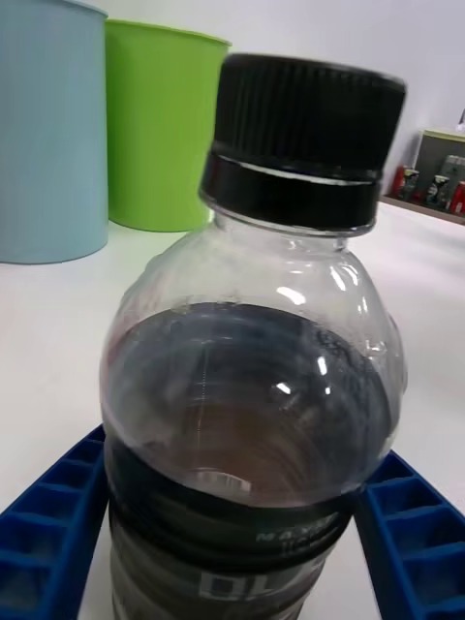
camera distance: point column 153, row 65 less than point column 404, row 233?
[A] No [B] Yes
[B]
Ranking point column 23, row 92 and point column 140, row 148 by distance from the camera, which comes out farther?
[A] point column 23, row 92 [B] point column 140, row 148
[B]
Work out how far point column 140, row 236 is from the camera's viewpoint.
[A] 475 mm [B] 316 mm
[A]
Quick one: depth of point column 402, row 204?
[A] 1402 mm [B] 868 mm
[A]
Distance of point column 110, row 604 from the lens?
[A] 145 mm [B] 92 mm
[A]
